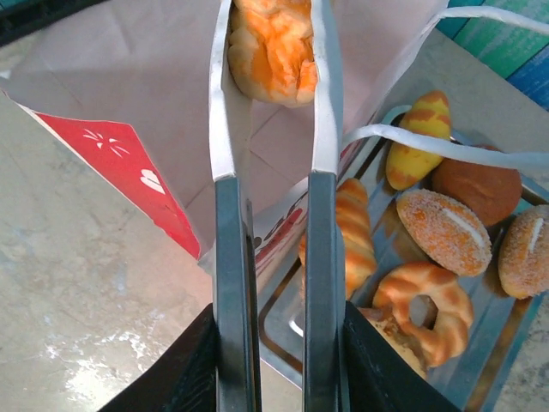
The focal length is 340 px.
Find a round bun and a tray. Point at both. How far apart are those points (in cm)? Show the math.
Round bun: pixel (523, 262), depth: about 34.9 cm
Tray: pixel (472, 378), depth: about 35.2 cm
Gap in the image plane: about 13.4 cm
Depth gap = 35.2 - 34.9 = 0.3 cm
Total distance = sqrt(gap in the image plane^2 + depth gap^2) = sqrt(13.4^2 + 0.3^2) = 13.4 cm
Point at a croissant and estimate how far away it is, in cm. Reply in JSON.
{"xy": [352, 196], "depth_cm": 35.6}
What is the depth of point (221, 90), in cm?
10.1
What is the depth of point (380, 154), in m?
0.411
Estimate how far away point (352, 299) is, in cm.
36.4
